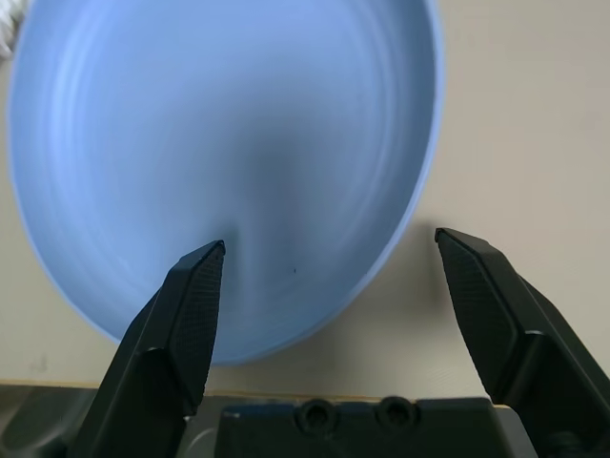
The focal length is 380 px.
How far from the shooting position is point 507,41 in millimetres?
142

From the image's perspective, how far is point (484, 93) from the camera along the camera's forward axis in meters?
0.14

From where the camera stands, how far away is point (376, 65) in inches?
6.10

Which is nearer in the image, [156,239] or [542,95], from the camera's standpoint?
[542,95]

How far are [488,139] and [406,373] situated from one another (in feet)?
0.33

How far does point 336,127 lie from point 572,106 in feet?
0.29

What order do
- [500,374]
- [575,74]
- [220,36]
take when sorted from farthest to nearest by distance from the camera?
1. [220,36]
2. [575,74]
3. [500,374]

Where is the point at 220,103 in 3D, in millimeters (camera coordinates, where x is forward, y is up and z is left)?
(176, 59, 38)

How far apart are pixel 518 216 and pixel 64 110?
0.22 m

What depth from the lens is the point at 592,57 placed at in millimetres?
134

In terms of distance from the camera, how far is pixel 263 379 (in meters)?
0.18

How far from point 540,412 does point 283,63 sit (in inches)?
6.09

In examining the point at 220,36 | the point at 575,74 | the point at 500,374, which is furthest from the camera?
the point at 220,36

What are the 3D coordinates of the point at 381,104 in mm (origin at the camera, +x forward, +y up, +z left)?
(154, 51, -34)

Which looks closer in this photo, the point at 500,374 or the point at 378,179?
the point at 500,374

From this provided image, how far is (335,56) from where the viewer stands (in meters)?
0.16

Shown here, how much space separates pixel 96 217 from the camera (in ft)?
0.63

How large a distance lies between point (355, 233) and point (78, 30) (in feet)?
0.58

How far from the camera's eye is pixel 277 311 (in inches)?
6.46

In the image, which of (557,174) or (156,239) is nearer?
(557,174)

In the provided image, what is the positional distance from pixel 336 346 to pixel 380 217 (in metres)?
0.06

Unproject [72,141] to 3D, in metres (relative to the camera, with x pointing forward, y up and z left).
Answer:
(0.194, 0.045, 0.119)

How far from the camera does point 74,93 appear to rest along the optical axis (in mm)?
195
